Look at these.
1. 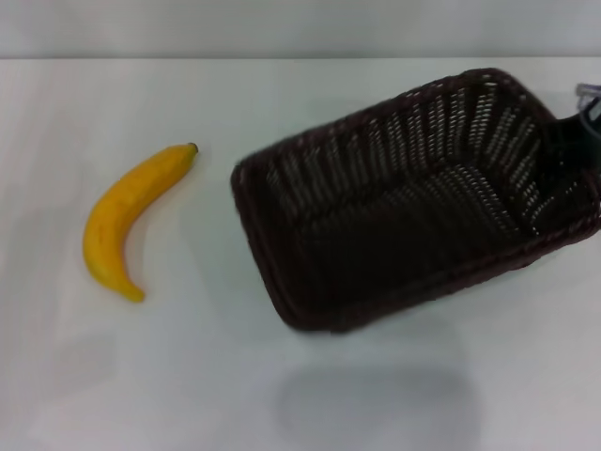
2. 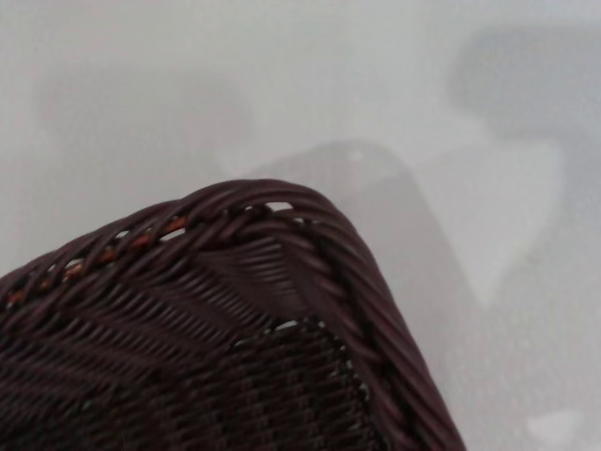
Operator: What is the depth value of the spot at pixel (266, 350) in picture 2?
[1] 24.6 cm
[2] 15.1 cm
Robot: 1
